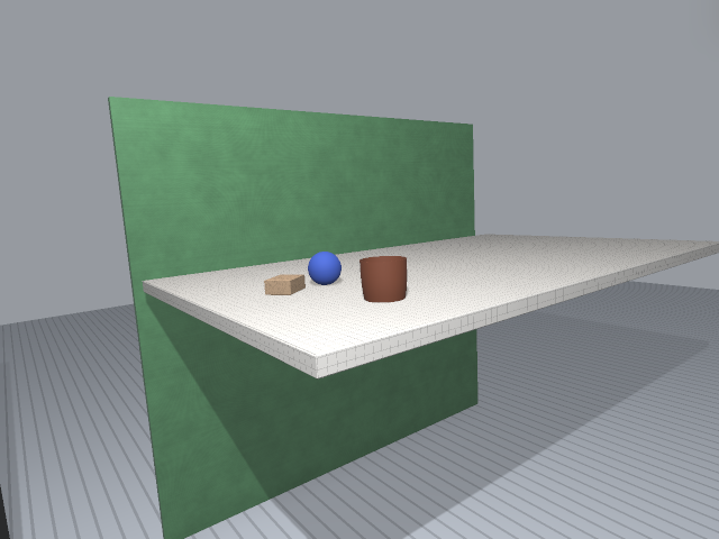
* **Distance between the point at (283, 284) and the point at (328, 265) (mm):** 104 millimeters
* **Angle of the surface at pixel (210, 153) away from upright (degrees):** 0 deg
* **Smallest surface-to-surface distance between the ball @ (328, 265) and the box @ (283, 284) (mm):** 12 millimeters
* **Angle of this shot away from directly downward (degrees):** 82 deg
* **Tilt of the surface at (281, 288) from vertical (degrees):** 0 deg
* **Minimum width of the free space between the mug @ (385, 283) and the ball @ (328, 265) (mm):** 89 millimeters
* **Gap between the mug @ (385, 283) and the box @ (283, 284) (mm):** 132 millimeters
